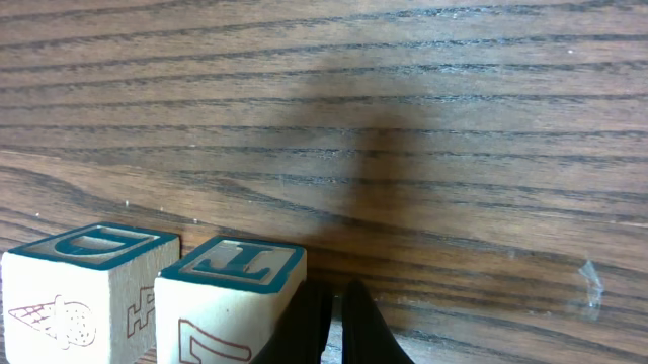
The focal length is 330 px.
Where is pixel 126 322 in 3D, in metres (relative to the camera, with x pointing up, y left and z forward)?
(-0.036, 0.051, 0.083)

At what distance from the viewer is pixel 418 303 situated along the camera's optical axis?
95mm

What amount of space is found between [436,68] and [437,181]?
0.030 metres

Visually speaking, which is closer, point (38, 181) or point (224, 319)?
point (224, 319)

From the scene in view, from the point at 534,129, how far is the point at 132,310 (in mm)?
114

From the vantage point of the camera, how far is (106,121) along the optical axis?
0.336 feet

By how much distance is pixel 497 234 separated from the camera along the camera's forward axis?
89mm

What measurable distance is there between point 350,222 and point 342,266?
13 millimetres

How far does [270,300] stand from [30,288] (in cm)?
6.0

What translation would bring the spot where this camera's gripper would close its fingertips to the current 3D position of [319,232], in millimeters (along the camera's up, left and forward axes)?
(19, 1, 2)

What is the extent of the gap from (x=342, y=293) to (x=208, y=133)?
0.062 m

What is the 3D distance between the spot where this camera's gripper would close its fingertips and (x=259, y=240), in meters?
0.025

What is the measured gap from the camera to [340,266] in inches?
3.83

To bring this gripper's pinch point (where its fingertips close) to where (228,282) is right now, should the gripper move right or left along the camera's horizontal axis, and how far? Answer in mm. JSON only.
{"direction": "left", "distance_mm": 21}

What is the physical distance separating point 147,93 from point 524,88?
10.6cm

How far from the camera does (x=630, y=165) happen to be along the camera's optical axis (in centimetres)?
8.2

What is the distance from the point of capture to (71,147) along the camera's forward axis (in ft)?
0.347

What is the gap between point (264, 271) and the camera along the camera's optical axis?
8.2 centimetres

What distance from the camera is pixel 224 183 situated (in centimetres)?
9.9

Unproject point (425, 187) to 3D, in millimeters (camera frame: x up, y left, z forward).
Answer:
(-1, -28, 90)

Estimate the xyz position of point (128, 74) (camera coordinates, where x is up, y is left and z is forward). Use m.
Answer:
(0.033, 0.060, 0.099)

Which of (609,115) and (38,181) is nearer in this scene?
(609,115)

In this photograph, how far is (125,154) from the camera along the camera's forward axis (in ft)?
0.338
